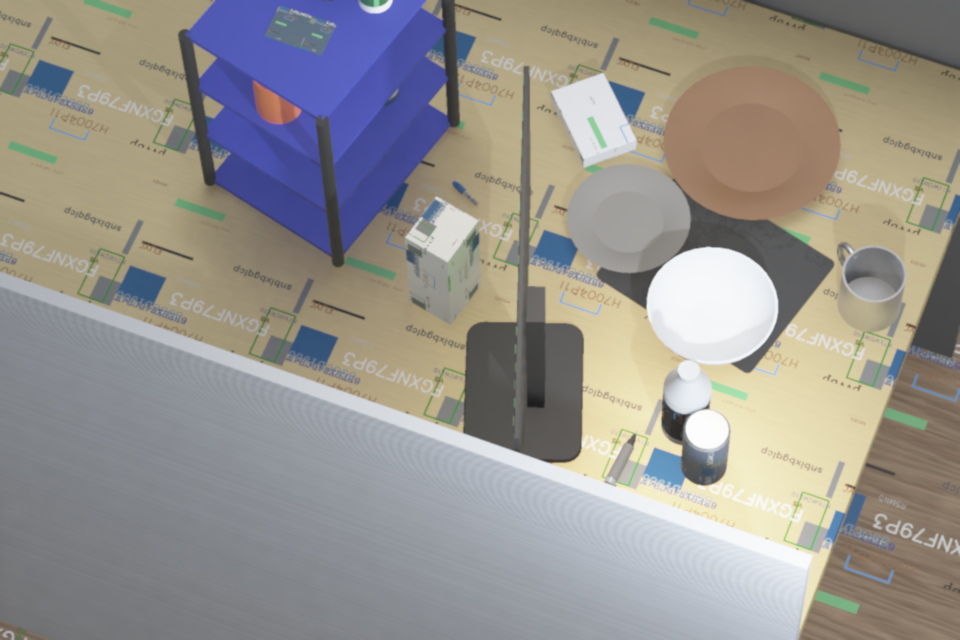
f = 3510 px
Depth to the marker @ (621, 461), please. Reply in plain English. Looks like 4.97 m.
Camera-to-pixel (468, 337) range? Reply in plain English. Maybe 5.07 m.
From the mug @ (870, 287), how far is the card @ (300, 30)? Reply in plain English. Roughly 0.93 m.
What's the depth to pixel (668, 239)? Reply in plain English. I'd say 5.14 m.
